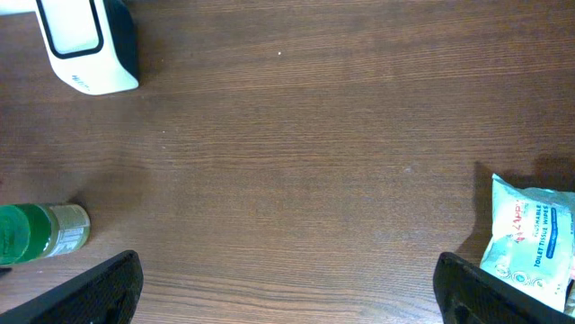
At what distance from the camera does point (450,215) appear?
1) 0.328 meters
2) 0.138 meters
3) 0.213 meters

1

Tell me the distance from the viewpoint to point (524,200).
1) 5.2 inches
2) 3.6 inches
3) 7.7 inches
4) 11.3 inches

4

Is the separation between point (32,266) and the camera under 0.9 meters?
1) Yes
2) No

1

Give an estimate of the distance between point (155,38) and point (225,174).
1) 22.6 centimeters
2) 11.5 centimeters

1

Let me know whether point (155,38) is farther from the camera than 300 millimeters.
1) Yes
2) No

1

